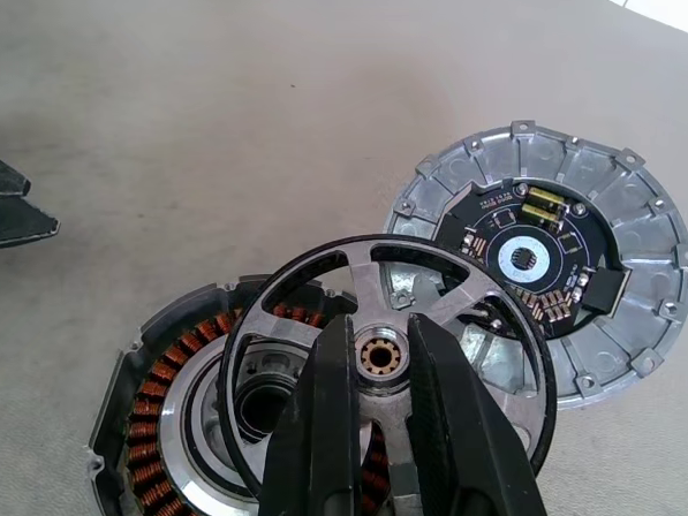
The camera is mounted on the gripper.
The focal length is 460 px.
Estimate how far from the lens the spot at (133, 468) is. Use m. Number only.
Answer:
0.117
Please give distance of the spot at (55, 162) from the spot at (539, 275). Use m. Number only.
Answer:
0.224
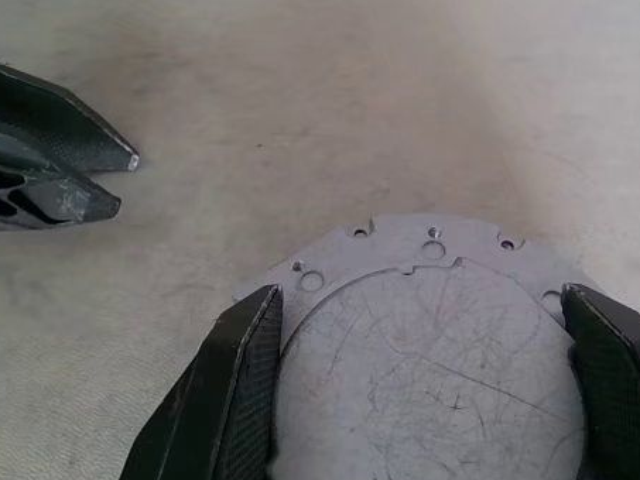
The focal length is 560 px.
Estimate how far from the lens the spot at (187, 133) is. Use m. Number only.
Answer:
0.171
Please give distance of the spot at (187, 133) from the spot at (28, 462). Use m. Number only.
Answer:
0.096
